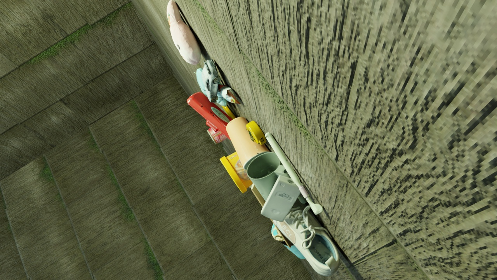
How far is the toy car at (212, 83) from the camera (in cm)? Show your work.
Edge pixels: (206, 60), (216, 101)
Physical size ≈ 10.3 cm
Size in the image = √((216 − 206)² + (101 − 60)²) = 42 px
Focal length ≈ 360 px
Distance from the camera = focal length × physical size ÷ size in the image = 360 × 10.3 ÷ 42 = 88.3 cm
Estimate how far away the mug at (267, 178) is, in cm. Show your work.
Edge pixels: (272, 152), (264, 200)
Physical size ≈ 11.0 cm
Size in the image = √((272 − 264)² + (200 − 152)²) = 49 px
Distance from the camera = focal length × physical size ÷ size in the image = 360 × 11.0 ÷ 49 = 80.8 cm
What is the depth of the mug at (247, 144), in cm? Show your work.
Edge pixels: (230, 121), (255, 156)
Physical size ≈ 11.0 cm
Size in the image = √((255 − 230)² + (156 − 121)²) = 43 px
Distance from the camera = focal length × physical size ÷ size in the image = 360 × 11.0 ÷ 43 = 92.1 cm
